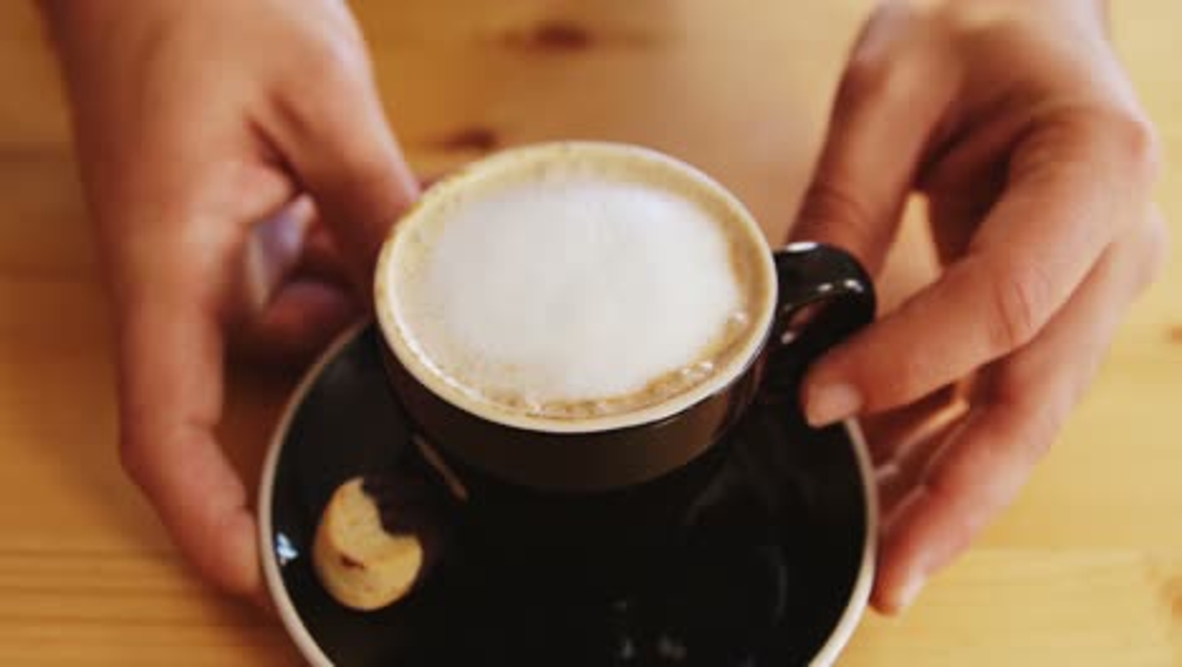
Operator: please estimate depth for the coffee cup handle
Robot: 40.6 centimetres
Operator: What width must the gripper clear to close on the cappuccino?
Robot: 8.9 centimetres
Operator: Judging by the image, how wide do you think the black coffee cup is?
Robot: 9.4 centimetres
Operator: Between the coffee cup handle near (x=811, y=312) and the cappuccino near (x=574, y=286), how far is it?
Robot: 6.1 centimetres
